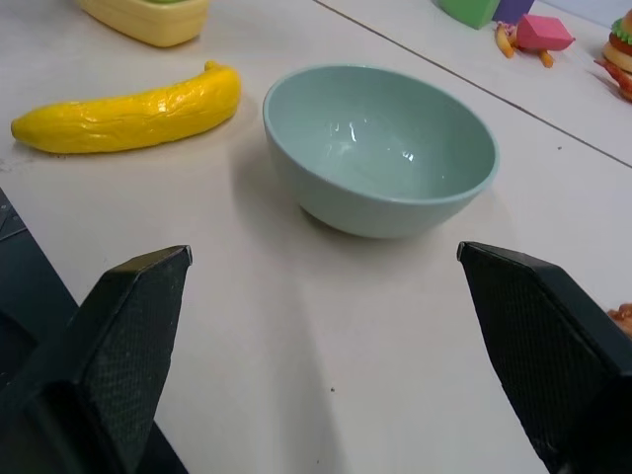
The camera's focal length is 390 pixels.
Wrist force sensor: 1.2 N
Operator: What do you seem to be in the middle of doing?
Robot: Possibly reaching toward the bowl
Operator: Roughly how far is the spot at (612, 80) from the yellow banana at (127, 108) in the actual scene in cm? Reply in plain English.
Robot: Looks like 55.1 cm.
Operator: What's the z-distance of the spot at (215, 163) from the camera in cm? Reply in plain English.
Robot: About 25.5 cm from the camera.
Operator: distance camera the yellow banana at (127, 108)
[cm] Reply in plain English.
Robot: 22.8 cm, roughly.
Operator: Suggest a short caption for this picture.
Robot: Gripper above a table of toy food
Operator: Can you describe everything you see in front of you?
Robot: My two dark gripper fingers are open over a white tabletop, with a glossy pale green bowl ahead of them. A yellow toy banana lies to the left of the bowl, with part of a yellow container behind it. Toward the upper right are some colourful toys, including what looks like a toy burger.
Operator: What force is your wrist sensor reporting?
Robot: My wrist force sensor reads 1.2 N.
